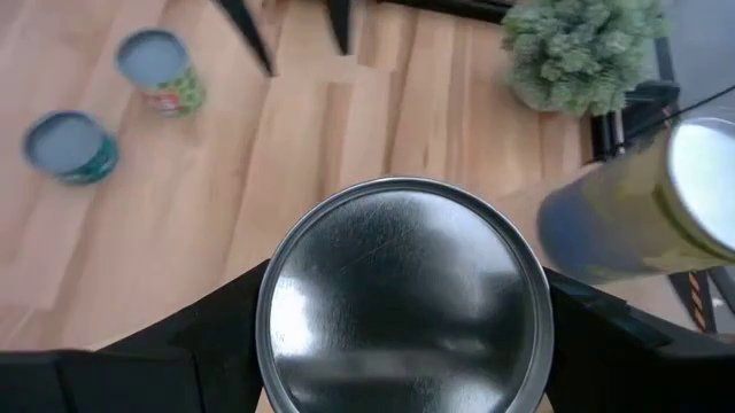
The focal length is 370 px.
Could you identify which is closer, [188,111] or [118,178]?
[118,178]

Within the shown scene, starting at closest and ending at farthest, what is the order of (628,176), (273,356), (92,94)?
(273,356) → (628,176) → (92,94)

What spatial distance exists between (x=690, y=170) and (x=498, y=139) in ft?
0.943

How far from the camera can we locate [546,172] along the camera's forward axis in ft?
1.406

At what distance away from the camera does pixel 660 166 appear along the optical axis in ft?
0.512

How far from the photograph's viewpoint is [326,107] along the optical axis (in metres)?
0.416

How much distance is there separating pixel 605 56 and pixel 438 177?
188 millimetres

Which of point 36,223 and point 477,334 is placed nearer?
point 477,334

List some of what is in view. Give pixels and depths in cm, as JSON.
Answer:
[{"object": "silver-topped can", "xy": [403, 304], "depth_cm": 9.0}]

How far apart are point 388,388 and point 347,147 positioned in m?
0.339

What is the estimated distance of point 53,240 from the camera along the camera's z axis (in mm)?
342

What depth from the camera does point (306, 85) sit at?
0.421m

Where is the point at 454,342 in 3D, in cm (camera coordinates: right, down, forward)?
(2.1, 3.2, 8.9)

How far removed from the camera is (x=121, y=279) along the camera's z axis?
33.9cm

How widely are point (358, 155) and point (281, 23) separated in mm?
191

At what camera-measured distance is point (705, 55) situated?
1.684 m

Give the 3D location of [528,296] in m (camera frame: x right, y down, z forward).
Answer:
(0.040, 0.022, 0.091)

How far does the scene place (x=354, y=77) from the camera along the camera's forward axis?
432mm
